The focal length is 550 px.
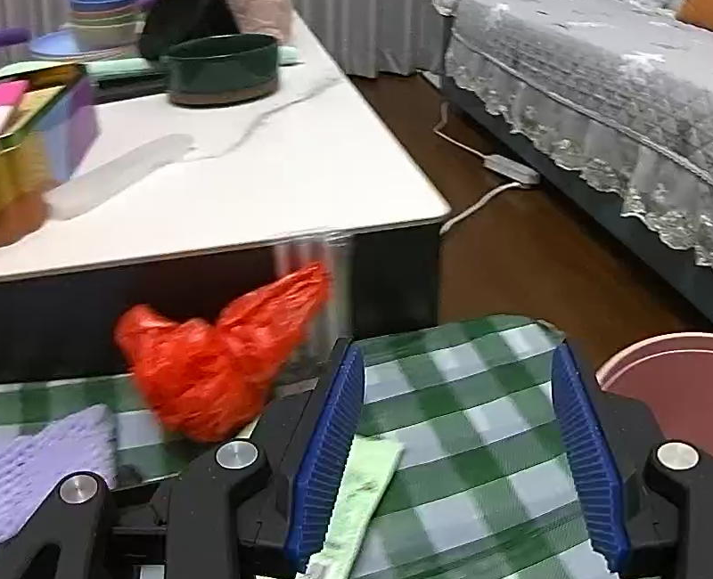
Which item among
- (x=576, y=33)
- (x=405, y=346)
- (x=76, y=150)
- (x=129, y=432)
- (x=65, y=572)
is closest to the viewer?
(x=65, y=572)

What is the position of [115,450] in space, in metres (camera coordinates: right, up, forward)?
(-0.163, -0.110, 0.332)

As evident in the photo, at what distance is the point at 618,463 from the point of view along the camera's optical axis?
3.10 inches

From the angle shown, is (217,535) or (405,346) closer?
(217,535)

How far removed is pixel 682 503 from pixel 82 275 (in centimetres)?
34.6

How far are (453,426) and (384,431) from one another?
0.044 m

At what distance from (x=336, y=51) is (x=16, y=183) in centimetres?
196.8

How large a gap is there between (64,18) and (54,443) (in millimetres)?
2031

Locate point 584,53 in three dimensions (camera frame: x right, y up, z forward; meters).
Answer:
(0.438, 0.461, 0.935)

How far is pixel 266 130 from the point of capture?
1.656 ft

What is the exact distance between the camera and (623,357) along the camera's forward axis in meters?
0.420

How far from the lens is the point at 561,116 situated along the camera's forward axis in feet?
3.498

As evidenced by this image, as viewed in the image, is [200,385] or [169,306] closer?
[200,385]

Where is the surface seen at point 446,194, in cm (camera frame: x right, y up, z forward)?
(21.5, 22.7, 128.6)

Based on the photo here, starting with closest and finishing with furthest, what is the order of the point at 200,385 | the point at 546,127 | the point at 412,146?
the point at 200,385 → the point at 546,127 → the point at 412,146

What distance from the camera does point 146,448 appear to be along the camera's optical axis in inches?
13.15

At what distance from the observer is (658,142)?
78.1 cm

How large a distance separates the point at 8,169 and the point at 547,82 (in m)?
1.075

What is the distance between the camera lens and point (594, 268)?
100.1cm

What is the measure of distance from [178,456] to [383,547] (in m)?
0.140

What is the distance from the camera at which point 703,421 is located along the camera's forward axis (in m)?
0.457

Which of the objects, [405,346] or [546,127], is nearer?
[405,346]

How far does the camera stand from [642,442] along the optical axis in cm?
8.2
